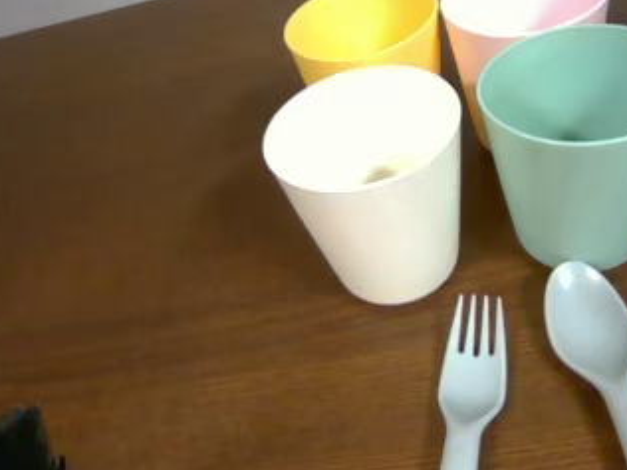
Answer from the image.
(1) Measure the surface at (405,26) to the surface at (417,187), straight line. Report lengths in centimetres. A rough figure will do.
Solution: 14 centimetres.
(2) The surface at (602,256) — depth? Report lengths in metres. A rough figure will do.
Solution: 0.26 metres.
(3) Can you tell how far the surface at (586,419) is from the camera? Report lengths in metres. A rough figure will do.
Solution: 0.23 metres.
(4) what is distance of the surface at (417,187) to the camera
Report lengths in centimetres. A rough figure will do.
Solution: 23 centimetres.
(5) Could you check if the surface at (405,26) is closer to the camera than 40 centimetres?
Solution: Yes.
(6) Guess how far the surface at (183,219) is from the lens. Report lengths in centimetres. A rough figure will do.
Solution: 37 centimetres.
